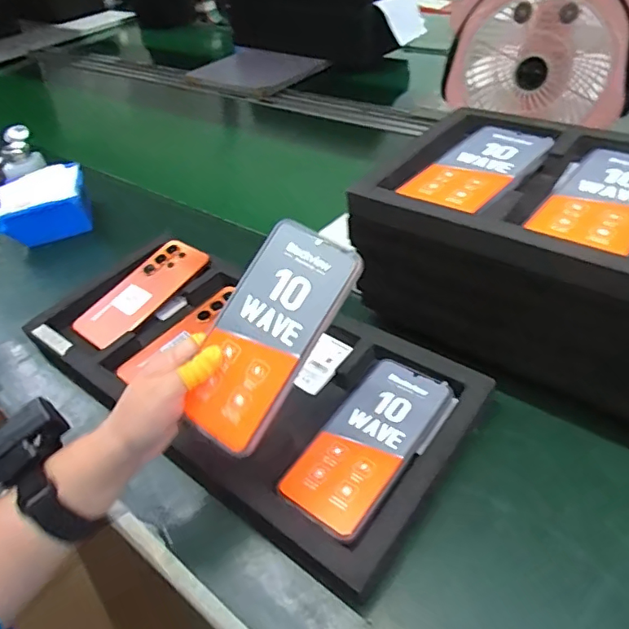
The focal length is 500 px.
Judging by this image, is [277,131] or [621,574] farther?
[277,131]

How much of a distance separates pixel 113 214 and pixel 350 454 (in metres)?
0.631

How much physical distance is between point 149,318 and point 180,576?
0.965 ft

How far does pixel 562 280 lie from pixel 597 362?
0.110 m

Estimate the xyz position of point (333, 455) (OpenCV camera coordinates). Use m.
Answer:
(0.017, 0.122, 0.436)

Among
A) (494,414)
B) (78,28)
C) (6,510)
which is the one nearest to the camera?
(6,510)

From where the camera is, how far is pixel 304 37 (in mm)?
1347

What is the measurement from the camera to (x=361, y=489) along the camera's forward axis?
0.410 meters

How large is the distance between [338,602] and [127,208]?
70.8 cm

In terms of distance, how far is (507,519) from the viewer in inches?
15.78

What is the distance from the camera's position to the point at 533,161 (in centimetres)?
47.6

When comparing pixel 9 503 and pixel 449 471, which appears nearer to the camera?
pixel 9 503

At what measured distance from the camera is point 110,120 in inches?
54.52

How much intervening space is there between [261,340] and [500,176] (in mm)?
265

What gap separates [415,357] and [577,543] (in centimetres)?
20.1

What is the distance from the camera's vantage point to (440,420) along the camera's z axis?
44.3cm

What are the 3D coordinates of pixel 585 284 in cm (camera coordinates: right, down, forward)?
(18.8, -2.1, 35.1)

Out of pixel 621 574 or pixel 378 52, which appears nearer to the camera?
pixel 621 574

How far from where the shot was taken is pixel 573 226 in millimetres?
390

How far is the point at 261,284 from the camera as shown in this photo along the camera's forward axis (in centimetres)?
39.4

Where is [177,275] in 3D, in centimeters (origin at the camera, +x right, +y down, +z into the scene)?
(-17.1, -4.8, 63.0)

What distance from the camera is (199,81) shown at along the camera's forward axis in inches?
52.48

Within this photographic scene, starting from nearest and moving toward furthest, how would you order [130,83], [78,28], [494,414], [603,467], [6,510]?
[6,510], [603,467], [494,414], [130,83], [78,28]
